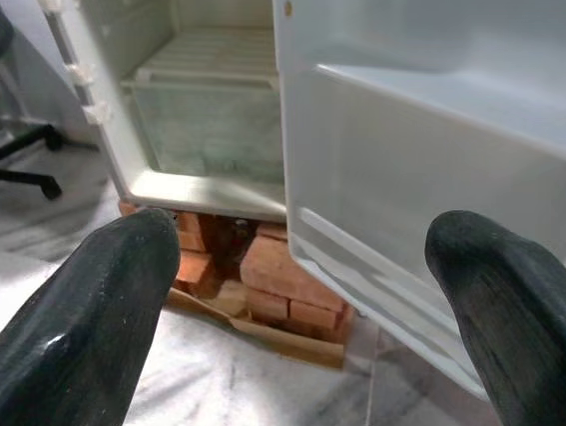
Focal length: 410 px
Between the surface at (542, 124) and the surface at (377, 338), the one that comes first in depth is the surface at (542, 124).
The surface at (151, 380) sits 84 centimeters from the camera.
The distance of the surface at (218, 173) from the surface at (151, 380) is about 46 centimeters.
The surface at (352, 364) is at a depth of 84 centimeters.
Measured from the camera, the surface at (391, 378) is 82 centimeters away.
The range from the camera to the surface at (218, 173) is 91 centimeters.
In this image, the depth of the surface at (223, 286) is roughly 99 centimeters.
